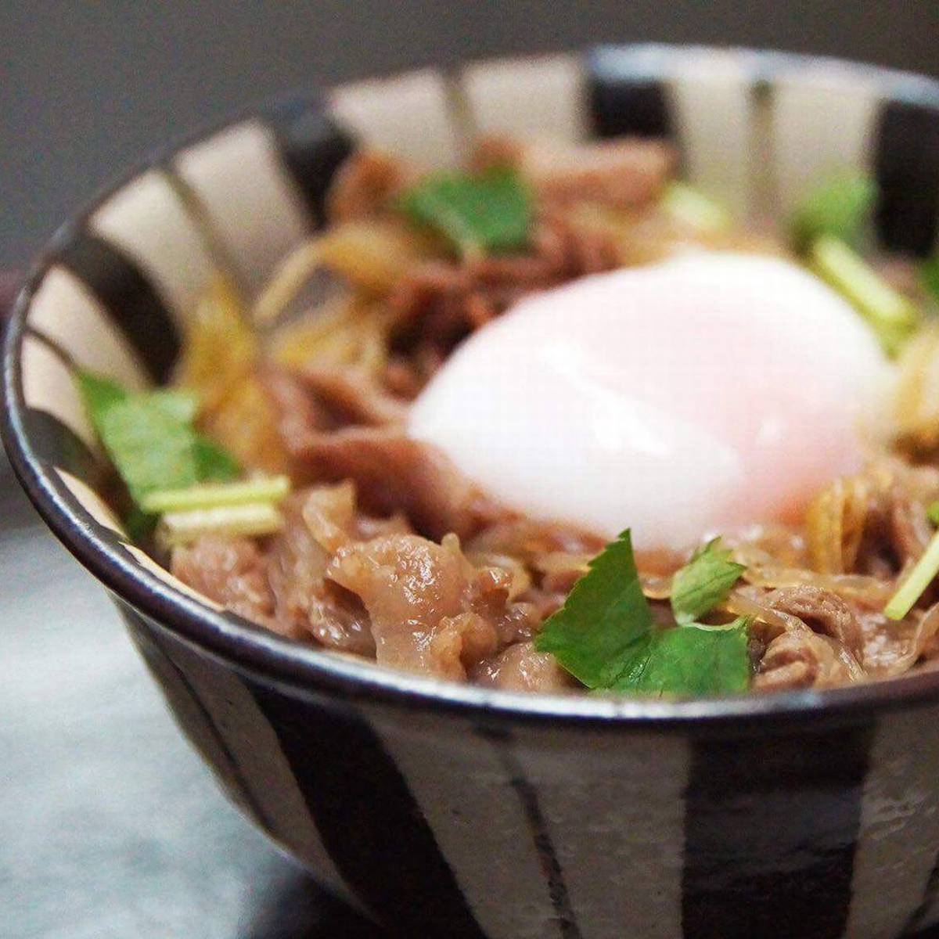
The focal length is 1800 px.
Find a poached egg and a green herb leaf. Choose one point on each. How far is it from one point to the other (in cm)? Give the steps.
Poached egg: at (660, 399), depth ≈ 20.3 cm
Green herb leaf: at (634, 638), depth ≈ 16.9 cm
Difference across the image ≈ 2.4 cm
Depth difference = 20.3 − 16.9 = 3.4 cm
Distance = √(difference across the image² + depth difference²) = √(2.4² + 3.4²) = 4.2 cm
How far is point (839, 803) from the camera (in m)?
0.150
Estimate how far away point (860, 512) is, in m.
0.188
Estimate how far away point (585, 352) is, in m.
0.208
